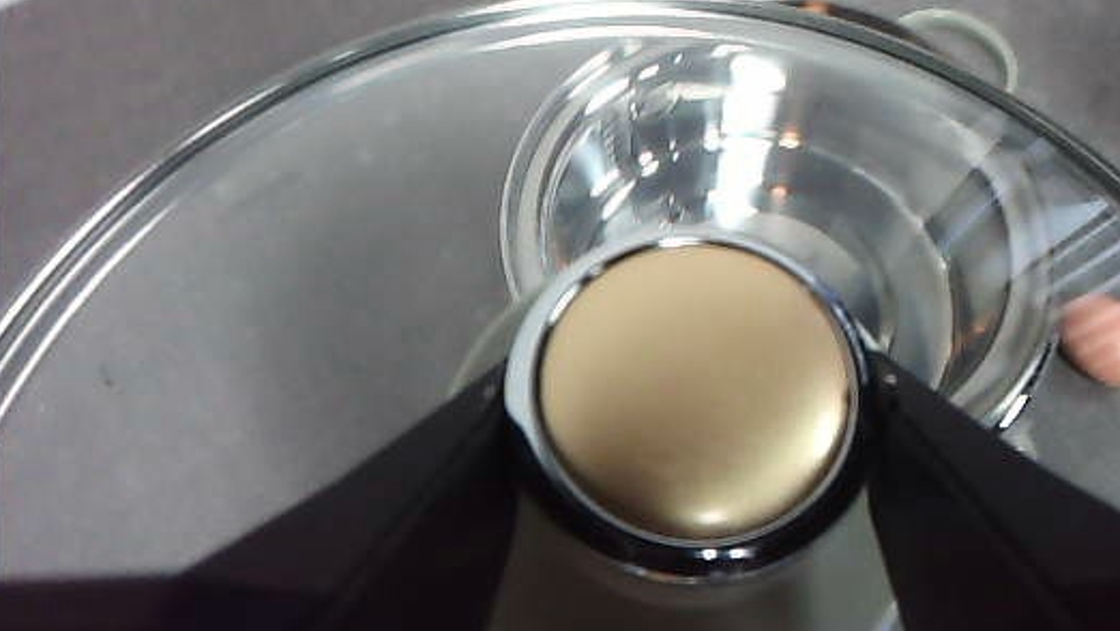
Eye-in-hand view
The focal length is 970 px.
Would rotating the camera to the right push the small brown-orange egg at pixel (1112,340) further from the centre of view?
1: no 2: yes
1
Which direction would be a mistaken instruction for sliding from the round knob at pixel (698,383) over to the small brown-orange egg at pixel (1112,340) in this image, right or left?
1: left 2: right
1
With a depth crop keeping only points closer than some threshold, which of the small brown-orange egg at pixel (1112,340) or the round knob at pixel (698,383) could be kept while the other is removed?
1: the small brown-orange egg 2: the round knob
2
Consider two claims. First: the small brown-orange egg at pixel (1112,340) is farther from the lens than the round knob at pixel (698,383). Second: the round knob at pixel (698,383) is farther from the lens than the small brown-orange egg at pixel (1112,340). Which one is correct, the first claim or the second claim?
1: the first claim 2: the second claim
1
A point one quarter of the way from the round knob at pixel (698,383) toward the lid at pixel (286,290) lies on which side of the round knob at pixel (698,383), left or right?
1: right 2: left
2
